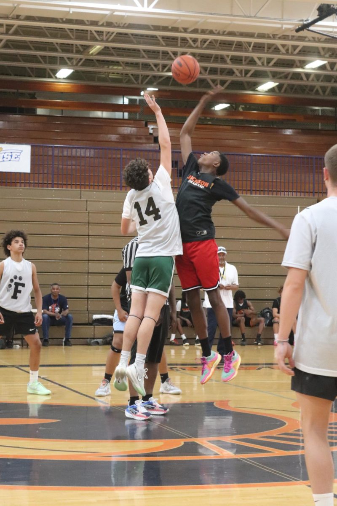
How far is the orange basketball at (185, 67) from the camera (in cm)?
602.7
